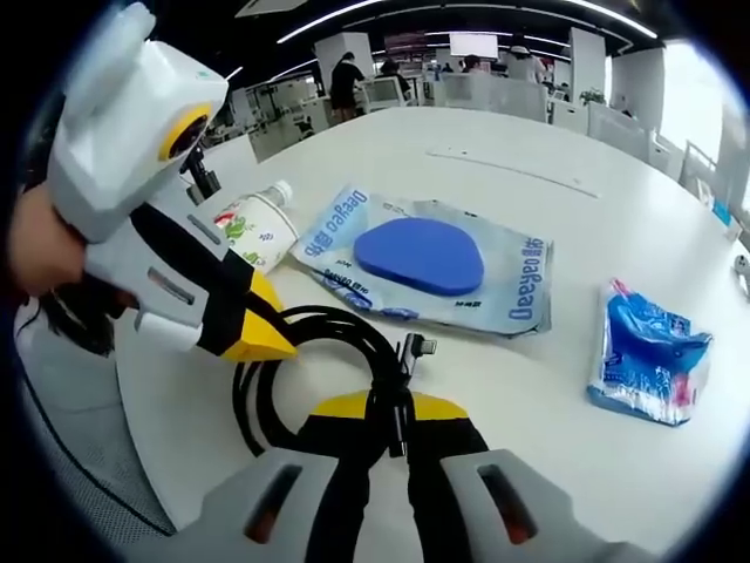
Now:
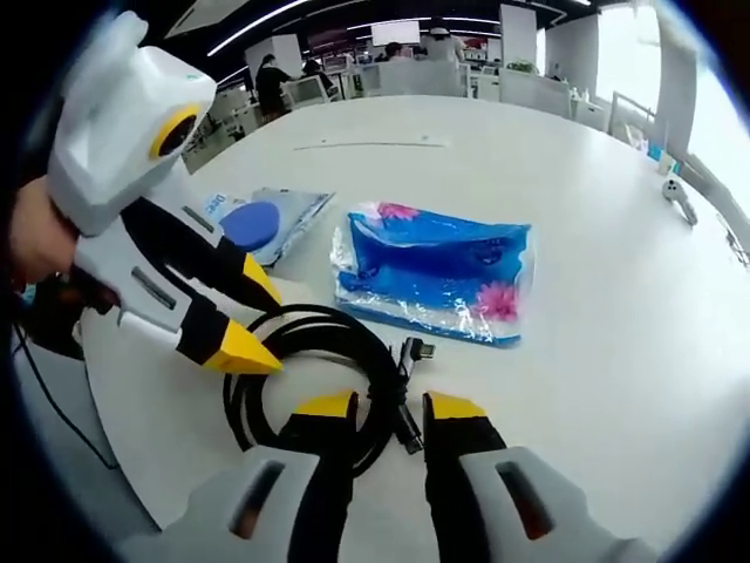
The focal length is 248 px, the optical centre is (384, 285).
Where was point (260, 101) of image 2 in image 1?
[331, 95]
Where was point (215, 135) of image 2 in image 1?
[278, 122]
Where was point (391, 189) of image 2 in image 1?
[585, 247]
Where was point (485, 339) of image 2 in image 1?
[670, 422]
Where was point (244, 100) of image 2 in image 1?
[311, 92]
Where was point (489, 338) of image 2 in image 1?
[672, 421]
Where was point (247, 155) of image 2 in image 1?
[355, 146]
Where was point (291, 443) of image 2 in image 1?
on the gripper
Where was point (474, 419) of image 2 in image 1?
on the gripper
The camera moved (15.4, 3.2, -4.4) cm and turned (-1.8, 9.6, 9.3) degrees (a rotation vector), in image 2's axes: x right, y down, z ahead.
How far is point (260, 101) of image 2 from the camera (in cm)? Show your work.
Match in image 1: (331, 95)
Lens distortion: too large to triangulate
Depth ≈ 241.3 cm
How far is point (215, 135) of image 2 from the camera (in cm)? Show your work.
Match in image 1: (278, 122)
Lens distortion: too large to triangulate
Depth ≈ 338.3 cm
